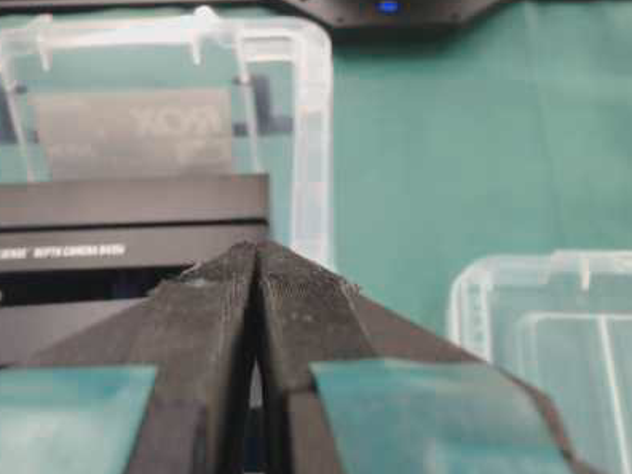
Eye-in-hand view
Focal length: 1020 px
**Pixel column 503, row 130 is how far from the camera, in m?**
0.636

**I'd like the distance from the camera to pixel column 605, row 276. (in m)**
0.534

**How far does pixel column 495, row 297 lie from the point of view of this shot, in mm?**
527

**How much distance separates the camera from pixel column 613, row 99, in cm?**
65.5

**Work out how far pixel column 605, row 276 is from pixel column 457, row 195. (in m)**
0.100

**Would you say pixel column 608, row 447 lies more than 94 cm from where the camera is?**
no

